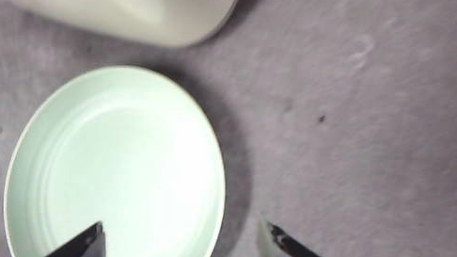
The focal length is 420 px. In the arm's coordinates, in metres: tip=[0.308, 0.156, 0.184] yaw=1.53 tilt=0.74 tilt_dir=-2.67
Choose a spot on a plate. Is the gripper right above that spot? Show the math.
Plate: pixel (115, 190)
Going straight down, the gripper lands at: (286, 251)
Gap right in the picture ≈ -0.135 m
Gap up in the picture ≈ 0.049 m
Picture right, in the arm's axes = (cos(yaw), sin(yaw)) = (cos(1.53), sin(1.53)) = (0.041, 0.999)
Picture up, in the arm's axes = (-sin(yaw), cos(yaw)) = (-0.999, 0.041)
Move = gap right × picture right + gap up × picture up = -0.135 × (0.041, 0.999) + 0.049 × (-0.999, 0.041) = (-0.054, -0.133) m
Target = tip + move = (0.308, 0.156) + (-0.054, -0.133) = (0.254, 0.023) m
Length of the move = √((-0.054)² + (-0.133)²) = 0.144 m
Lined up (within 0.02 m)? 0.144 ≥ 0.02, so no
